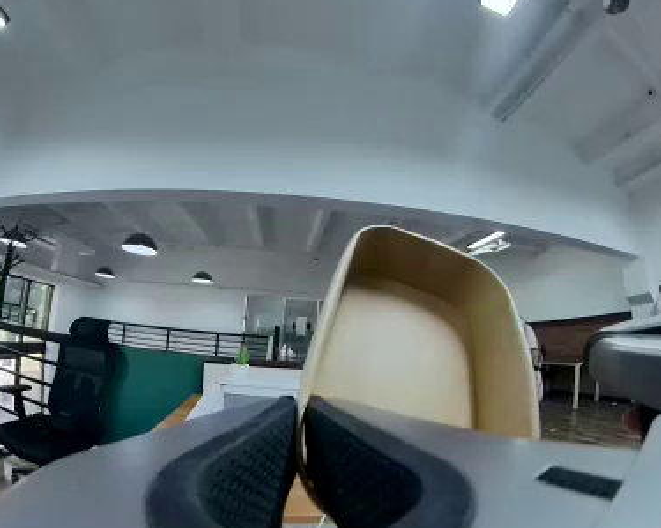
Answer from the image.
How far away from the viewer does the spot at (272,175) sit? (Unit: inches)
73.2 in
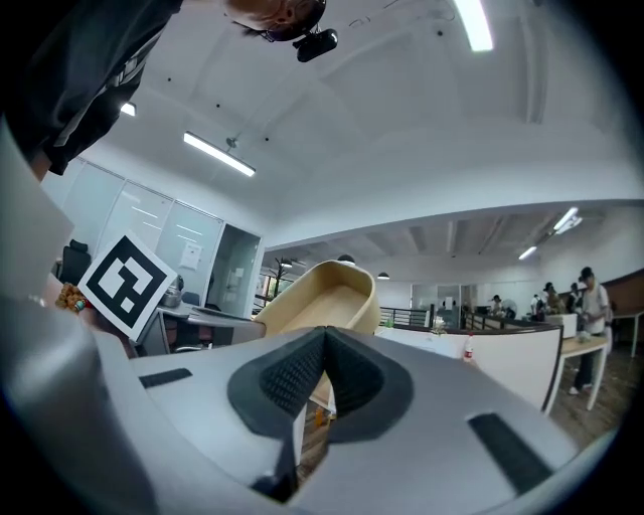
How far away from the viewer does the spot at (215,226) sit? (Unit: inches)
105.1 in
